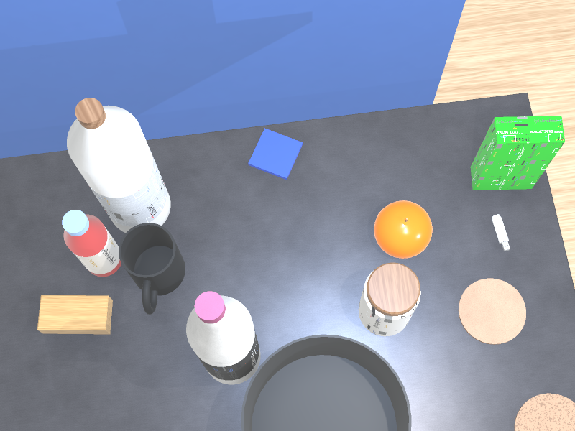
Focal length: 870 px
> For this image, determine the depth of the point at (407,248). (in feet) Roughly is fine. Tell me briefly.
I'd say 4 feet.
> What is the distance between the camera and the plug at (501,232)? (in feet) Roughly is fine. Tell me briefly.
Looks like 4 feet.
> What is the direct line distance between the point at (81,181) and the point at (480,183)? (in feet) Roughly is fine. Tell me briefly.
approx 2 feet
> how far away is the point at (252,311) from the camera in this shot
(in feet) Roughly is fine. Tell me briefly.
It's about 4 feet away.
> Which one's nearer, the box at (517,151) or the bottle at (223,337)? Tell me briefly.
The bottle is closest.
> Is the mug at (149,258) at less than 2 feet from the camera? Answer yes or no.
No
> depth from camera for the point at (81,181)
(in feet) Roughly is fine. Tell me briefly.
It's about 4 feet away.
